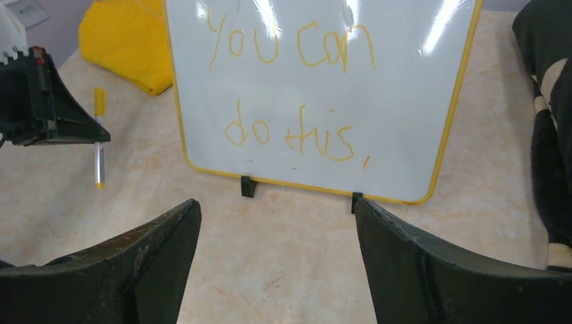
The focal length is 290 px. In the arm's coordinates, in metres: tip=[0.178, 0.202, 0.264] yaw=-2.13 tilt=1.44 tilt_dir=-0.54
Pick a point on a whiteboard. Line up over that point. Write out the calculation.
Whiteboard: at (318, 80)
Going straight down, the gripper lands at: (309, 290)
Error right in the image ≈ 0.030 m
Error up in the image ≈ 0.201 m
Image right, in the arm's axes = (cos(yaw), sin(yaw)) = (cos(-2.13), sin(-2.13)) = (-0.531, -0.848)
Image up, in the arm's axes = (-sin(yaw), cos(yaw)) = (0.848, -0.531)
Move = error right × image right + error up × image up = 0.030 × (-0.531, -0.848) + 0.201 × (0.848, -0.531) = (0.155, -0.132) m
New position = tip + move = (0.178, 0.202) + (0.155, -0.132) = (0.333, 0.070) m
Distance to move = √(0.155² + (-0.132)²) = 0.204 m
Lined up before moving (within 0.02 m)? 0.204 ≥ 0.02, so no
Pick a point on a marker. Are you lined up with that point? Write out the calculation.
Marker: at (100, 187)
Going straight down, the gripper lands at: (309, 290)
Error right in the image ≈ -0.271 m
Error up in the image ≈ 0.123 m
Image right, in the arm's axes = (cos(yaw), sin(yaw)) = (cos(-2.13), sin(-2.13)) = (-0.531, -0.848)
Image up, in the arm's axes = (-sin(yaw), cos(yaw)) = (0.848, -0.531)
Move = error right × image right + error up × image up = -0.271 × (-0.531, -0.848) + 0.123 × (0.848, -0.531) = (0.248, 0.164) m
New position = tip + move = (0.178, 0.202) + (0.248, 0.164) = (0.426, 0.366) m
Distance to move = √(0.248² + 0.164²) = 0.297 m
Lined up (within 0.02 m)? 0.297 ≥ 0.02, so no
